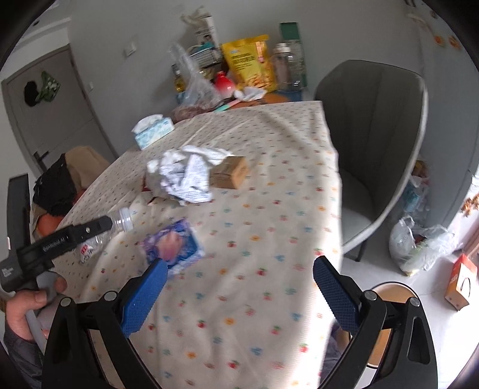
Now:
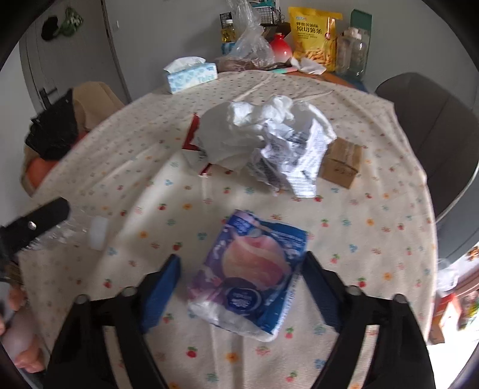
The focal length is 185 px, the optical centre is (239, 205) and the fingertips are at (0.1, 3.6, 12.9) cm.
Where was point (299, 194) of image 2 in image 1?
[193, 201]
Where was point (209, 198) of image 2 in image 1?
[154, 216]
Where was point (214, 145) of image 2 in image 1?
[152, 186]
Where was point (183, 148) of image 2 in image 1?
[142, 191]
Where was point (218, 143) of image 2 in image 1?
[152, 184]
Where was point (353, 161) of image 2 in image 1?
[230, 169]
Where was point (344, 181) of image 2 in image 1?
[228, 184]
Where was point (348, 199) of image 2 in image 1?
[232, 195]
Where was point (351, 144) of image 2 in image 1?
[234, 158]
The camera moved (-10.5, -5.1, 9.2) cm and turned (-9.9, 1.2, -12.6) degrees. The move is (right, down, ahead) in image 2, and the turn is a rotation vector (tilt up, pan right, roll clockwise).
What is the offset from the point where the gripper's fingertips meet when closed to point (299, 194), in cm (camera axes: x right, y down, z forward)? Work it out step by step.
Same point in image 1: (193, 201)
Lens distortion: small
With the camera's turn undone = (193, 201) rotated by (9.9, -1.2, 12.6) degrees = (193, 158)
Parallax in x = 193 − 299 = -106 px
Pixels from centre = 193 − 239 = -46 px
Depth = (focal length × move right − pixels from centre × move ahead) ÷ parallax = (185 × (-10.5) − (-46) × 9.2) ÷ (-106) = (-1942.5 − (-423.2)) ÷ (-106) = -1519.3 ÷ (-106) = 14.3 cm
Right of the camera ≈ 4.8 cm
Down from the camera ≈ -0.9 cm
Offset = (right, down, depth) − fingertips = (4.8, -0.9, 14.3) − (0.1, 3.6, 12.9) = (4.7, -4.5, 1.4) cm
If I closed now, would that point be between the fingertips? no
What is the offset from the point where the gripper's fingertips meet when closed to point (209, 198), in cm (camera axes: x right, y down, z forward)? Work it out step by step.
Same point in image 1: (154, 216)
Lens distortion: too large to triangulate
Depth ≈ 16.1 cm
Right of the camera = (x − centre x) × depth ÷ focal length = (209 − 239) × 16.1 ÷ 185 = -2.6 cm
Down from the camera = (y − centre y) × depth ÷ focal length = (198 − 205) × 16.1 ÷ 185 = -0.6 cm
Offset = (right, down, depth) − fingertips = (-2.6, -0.6, 16.1) − (0.1, 3.6, 12.9) = (-2.7, -4.2, 3.2) cm
If I closed now, would that point be between the fingertips? no
